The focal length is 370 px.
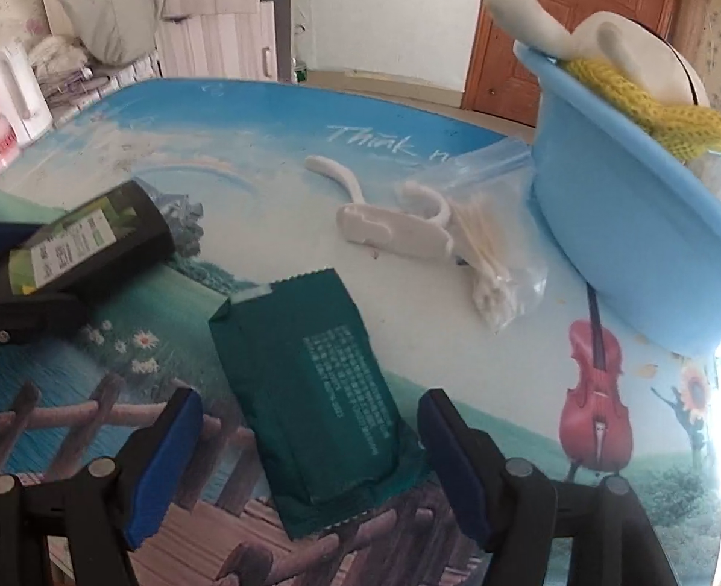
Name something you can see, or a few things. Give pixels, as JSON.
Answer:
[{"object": "plush toy", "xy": [617, 51]}]

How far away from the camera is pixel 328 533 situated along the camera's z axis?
0.096 metres

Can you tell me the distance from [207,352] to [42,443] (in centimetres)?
8.0

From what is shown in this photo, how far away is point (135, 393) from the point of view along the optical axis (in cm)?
11.4

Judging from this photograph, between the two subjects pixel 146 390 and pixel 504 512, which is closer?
pixel 504 512

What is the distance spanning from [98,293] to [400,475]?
138mm

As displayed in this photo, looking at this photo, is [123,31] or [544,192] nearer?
[544,192]

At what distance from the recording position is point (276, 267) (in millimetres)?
158

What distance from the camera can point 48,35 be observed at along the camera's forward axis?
0.616m

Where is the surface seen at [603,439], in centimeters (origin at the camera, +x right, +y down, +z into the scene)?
(10.6, 6.0, 12.3)

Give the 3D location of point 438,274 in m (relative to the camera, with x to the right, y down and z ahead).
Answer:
(0.036, -0.009, 0.166)

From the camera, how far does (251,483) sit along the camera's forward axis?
0.338 ft

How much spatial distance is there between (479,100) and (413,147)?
1.516 meters

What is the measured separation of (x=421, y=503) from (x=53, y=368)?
0.500 feet

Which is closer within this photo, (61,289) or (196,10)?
(61,289)

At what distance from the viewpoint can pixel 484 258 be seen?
14.8 centimetres

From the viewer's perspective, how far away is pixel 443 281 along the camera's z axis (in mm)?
163

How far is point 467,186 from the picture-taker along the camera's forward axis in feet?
0.587
